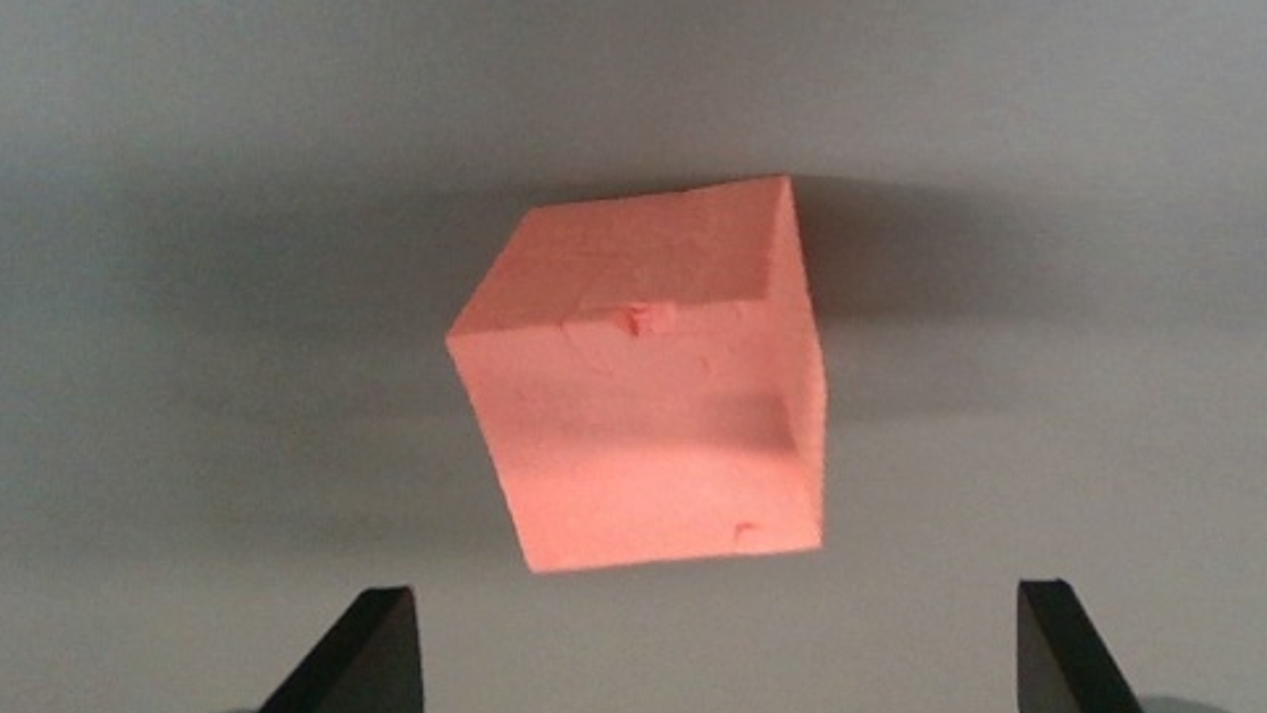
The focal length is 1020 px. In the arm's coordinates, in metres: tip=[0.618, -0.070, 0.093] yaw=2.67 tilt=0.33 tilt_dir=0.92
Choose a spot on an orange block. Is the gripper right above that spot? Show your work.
Orange block: pixel (647, 380)
Spot straight below the gripper: (743, 434)
Gap right in the picture ≈ -0.019 m
Gap up in the picture ≈ 0.013 m
Picture right, in the arm's axes = (cos(yaw), sin(yaw)) = (cos(2.67), sin(2.67)) = (-0.891, 0.454)
Picture up, in the arm's axes = (-sin(yaw), cos(yaw)) = (-0.454, -0.891)
Move = gap right * picture right + gap up * picture up = -0.019 * (-0.891, 0.454) + 0.013 * (-0.454, -0.891) = (0.011, -0.020) m
Goal = tip + move = (0.618, -0.070) + (0.011, -0.020) = (0.629, -0.090) m
Length of the move = sqrt(0.011^2 + (-0.020)^2) = 0.023 m
Lined up (within 0.02 m)? 0.023 >= 0.02, so no
